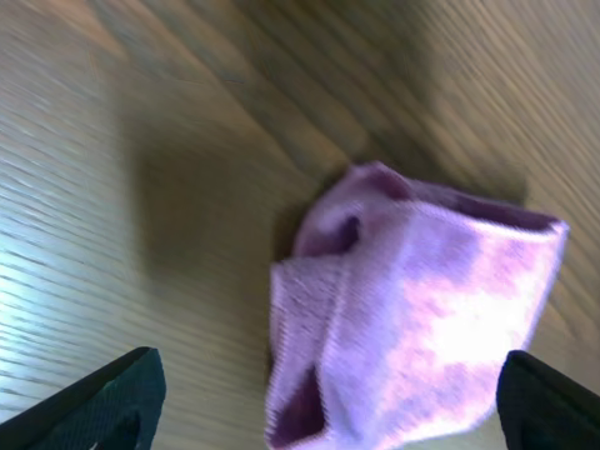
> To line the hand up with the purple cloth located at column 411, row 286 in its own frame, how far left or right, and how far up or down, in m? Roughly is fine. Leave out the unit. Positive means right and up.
0.04, -0.03
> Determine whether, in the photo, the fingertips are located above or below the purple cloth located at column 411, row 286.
below
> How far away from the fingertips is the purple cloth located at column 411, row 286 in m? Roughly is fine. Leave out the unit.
0.08
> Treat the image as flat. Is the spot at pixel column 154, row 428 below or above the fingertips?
below
